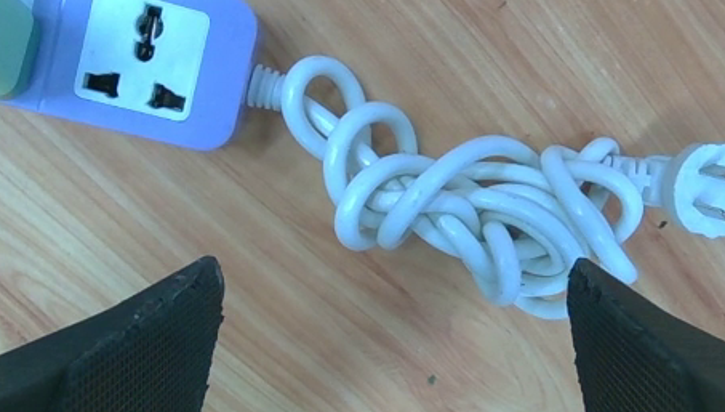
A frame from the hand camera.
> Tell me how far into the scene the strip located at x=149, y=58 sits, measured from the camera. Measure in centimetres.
I'd estimate 21.1 cm.
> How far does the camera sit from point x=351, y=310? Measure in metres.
Point x=351, y=310 sits about 0.260 m away.
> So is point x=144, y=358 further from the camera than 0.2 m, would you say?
no
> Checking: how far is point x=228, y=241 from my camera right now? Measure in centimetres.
Depth: 25.2 cm.
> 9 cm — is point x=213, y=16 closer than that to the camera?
no
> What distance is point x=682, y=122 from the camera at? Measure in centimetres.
About 26.1 cm.
